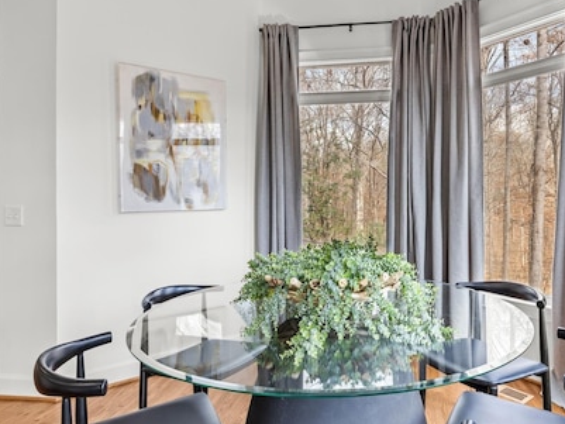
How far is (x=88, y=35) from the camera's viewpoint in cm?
308

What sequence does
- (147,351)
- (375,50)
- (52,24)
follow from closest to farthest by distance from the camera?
(147,351) → (52,24) → (375,50)

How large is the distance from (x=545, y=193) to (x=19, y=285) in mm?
3317

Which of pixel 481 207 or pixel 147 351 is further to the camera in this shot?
pixel 481 207

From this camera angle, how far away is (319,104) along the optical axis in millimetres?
3925

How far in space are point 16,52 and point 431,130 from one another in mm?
2705

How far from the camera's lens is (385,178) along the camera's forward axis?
3731mm

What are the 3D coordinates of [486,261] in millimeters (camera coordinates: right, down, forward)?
(1496, 361, 3325)

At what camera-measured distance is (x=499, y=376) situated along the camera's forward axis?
189 cm

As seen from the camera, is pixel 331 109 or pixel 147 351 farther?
pixel 331 109

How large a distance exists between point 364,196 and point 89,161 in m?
2.00

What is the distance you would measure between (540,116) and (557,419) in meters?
2.12

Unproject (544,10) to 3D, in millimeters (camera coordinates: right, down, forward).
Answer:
(1613, -1241, 2760)

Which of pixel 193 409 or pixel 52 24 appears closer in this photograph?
pixel 193 409

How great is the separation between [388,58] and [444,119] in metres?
0.72

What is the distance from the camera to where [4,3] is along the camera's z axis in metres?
2.98

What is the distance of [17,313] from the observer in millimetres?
3018

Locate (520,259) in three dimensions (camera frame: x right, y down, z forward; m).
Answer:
(1.64, 0.33, 3.10)

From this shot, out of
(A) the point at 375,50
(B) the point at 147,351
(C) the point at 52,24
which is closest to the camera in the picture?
(B) the point at 147,351

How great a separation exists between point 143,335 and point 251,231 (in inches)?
84.4

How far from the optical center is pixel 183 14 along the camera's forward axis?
3447mm

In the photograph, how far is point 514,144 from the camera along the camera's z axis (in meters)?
3.12

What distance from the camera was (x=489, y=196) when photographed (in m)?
3.27
